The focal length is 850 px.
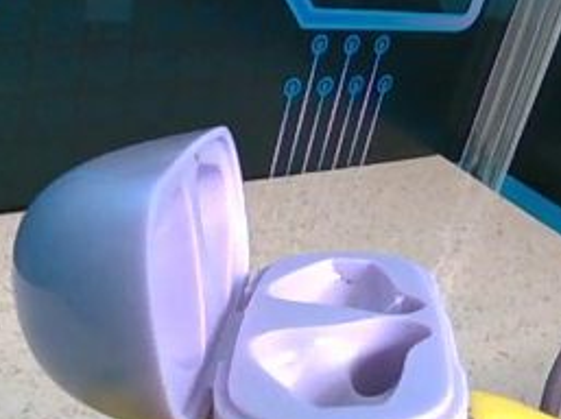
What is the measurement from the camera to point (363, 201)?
755 mm

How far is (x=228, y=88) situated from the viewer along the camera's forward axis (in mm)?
675

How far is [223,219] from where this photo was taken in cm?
9.2

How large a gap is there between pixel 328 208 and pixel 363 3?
0.178 meters

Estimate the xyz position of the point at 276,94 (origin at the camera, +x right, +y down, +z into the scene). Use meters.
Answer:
(-0.003, -0.097, 0.709)

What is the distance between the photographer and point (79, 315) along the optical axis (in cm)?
6.3

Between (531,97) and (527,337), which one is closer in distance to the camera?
(527,337)

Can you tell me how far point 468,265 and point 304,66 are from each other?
21.4cm

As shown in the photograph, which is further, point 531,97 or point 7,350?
point 531,97

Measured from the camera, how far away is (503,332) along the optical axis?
2.043ft

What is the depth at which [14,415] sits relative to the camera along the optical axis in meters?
0.451

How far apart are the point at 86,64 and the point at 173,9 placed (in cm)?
7.4

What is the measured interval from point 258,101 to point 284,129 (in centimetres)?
4.5

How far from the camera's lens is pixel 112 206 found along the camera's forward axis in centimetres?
6.5

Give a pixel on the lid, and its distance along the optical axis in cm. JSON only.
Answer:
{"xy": [132, 278], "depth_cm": 6.1}

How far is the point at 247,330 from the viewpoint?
0.250ft

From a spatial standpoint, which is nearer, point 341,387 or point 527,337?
point 341,387

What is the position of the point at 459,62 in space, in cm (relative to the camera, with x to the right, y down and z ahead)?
(17.9, -14.7, 83.1)
